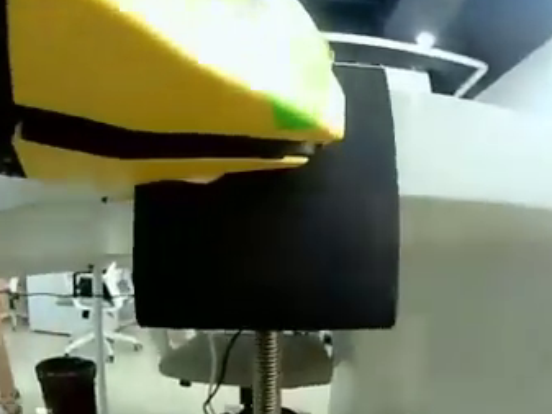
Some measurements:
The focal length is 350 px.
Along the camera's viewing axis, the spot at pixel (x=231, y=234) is 6 cm out.
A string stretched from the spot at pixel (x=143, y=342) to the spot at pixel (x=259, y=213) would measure 282 cm.
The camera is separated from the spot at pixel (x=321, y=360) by 92 cm.
